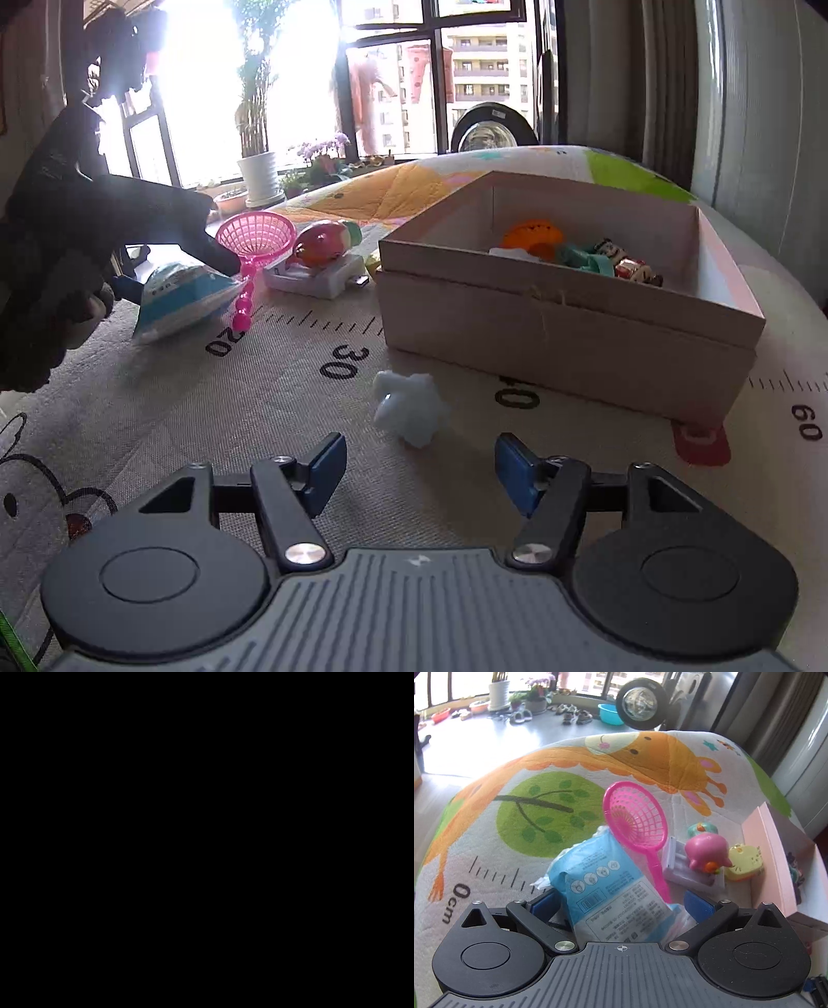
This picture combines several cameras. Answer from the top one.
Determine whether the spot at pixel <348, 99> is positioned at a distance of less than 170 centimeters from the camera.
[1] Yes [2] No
2
